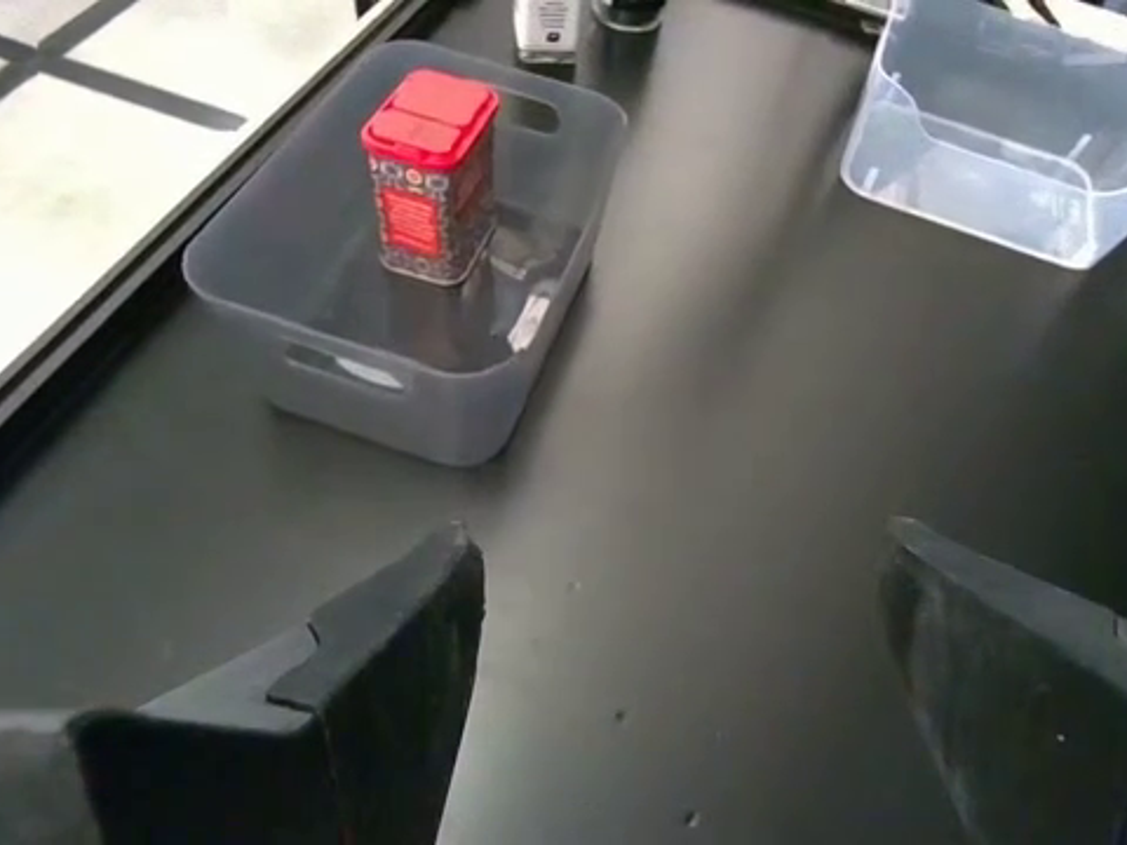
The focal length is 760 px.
Q: What is the longest dimension of the red square-topped spice container near [426, 137]? Use centimetres.
A: around 10.1 cm
Q: Give the depth of the red square-topped spice container near [426, 137] relative to the camera. Use centimetres.
A: The camera is 34.9 cm from the red square-topped spice container near [426, 137].
Q: Any idea how wide the red square-topped spice container near [426, 137] is? Use centimetres.
A: Looks like 6.1 cm.
